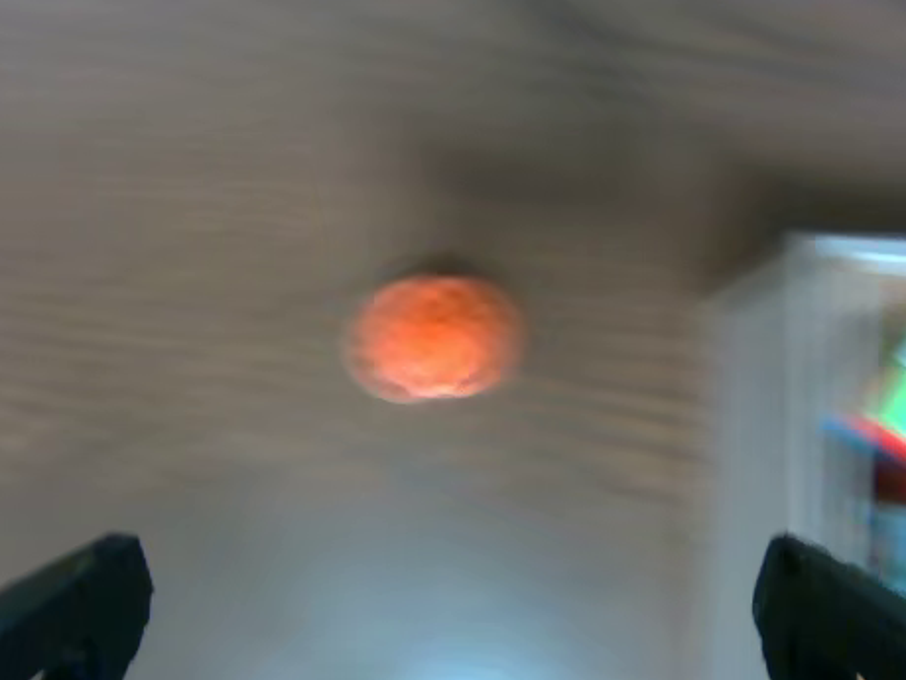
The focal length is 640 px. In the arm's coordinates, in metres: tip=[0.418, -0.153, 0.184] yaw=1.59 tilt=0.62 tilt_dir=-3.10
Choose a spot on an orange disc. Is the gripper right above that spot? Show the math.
Orange disc: at (434, 332)
Spot straight below the gripper: (447, 491)
Offset right in the image ≈ -0.005 m
Offset up in the image ≈ 0.067 m
Image right, in the arm's axes = (cos(yaw), sin(yaw)) = (cos(1.59), sin(1.59)) = (-0.019, 1.000)
Image up, in the arm's axes = (-sin(yaw), cos(yaw)) = (-1.000, -0.019)
Move = offset right × image right + offset up × image up = -0.005 × (-0.019, 1.000) + 0.067 × (-1.000, -0.019) = (-0.067, -0.006) m
Target = tip + move = (0.418, -0.153) + (-0.067, -0.006) = (0.351, -0.159) m
Distance to move = √((-0.067)² + (-0.006)²) = 0.067 m
Lined up (within 0.02 m)? 0.067 ≥ 0.02, so no
